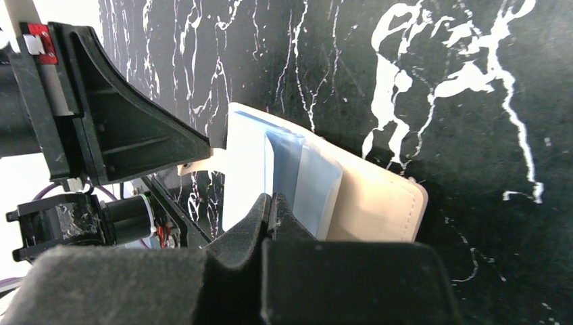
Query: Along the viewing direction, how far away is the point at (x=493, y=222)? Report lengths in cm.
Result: 10.6 centimeters
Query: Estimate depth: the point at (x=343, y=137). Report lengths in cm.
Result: 15.2 centimeters
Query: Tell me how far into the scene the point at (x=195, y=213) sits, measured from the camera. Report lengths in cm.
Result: 32.1 centimeters
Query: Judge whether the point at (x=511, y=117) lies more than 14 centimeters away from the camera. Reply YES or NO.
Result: NO
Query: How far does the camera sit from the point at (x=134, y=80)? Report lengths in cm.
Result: 40.9 centimeters
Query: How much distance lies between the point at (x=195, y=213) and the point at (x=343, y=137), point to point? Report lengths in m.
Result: 0.224 meters
